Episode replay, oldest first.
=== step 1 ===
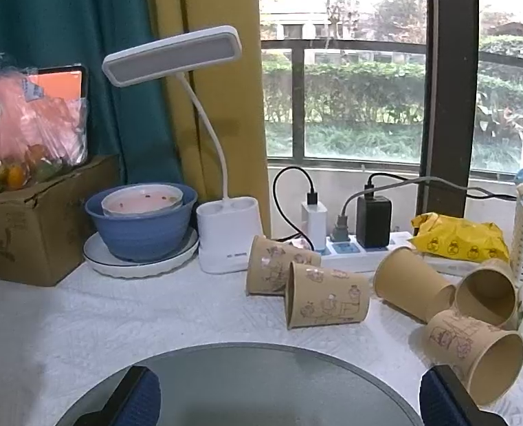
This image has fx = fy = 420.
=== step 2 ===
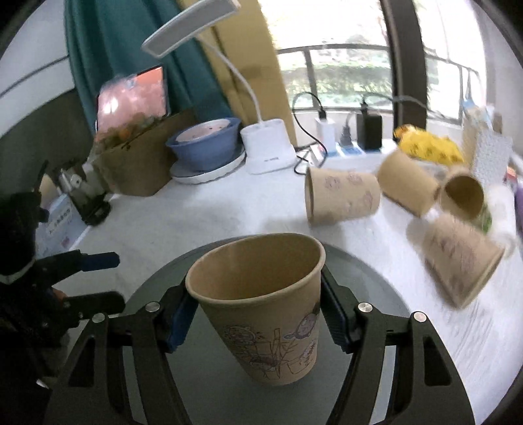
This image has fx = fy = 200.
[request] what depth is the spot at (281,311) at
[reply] Approx. 7.1 centimeters
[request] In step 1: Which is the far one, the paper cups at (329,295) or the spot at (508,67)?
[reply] The spot at (508,67)
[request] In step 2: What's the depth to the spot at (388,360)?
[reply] Approx. 10.4 centimeters
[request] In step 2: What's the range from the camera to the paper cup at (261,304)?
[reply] Approx. 6.7 centimeters
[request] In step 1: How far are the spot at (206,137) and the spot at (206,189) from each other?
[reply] Approx. 8.1 centimeters
